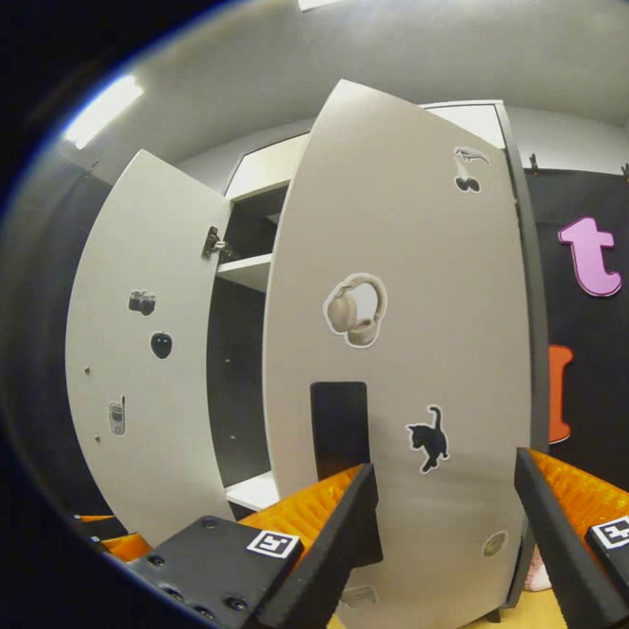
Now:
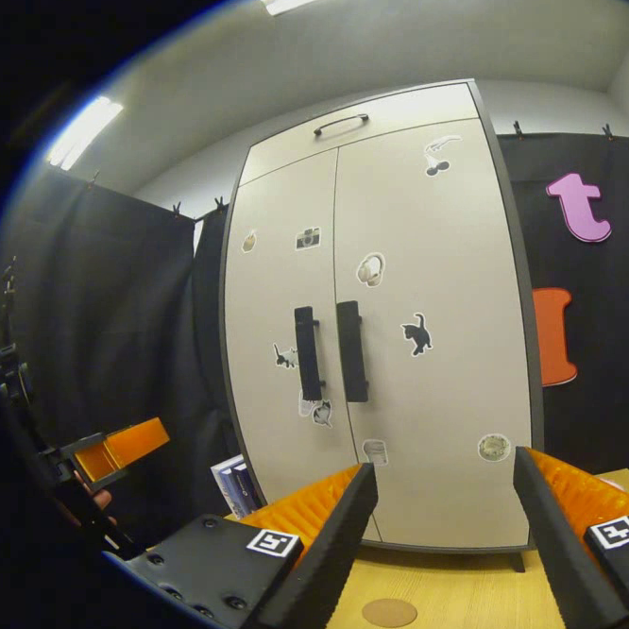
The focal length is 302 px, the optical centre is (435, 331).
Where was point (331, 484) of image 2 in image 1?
on the gripper
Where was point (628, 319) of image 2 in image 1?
out of view
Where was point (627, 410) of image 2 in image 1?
[617, 472]
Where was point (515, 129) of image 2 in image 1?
[531, 163]
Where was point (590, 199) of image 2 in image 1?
[603, 248]
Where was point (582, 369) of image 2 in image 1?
[575, 430]
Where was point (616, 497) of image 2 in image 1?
on the gripper
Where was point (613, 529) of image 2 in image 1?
on the gripper
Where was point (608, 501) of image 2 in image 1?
on the gripper
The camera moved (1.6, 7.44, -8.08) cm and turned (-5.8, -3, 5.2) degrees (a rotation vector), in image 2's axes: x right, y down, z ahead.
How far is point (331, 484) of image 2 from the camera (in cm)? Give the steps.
Match in image 1: it moves with the camera, so can't triangulate
Depth by eye ≈ 11.8 cm
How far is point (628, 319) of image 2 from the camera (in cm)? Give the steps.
Match in image 1: out of view, so can't triangulate
Depth by eye ≈ 79.4 cm
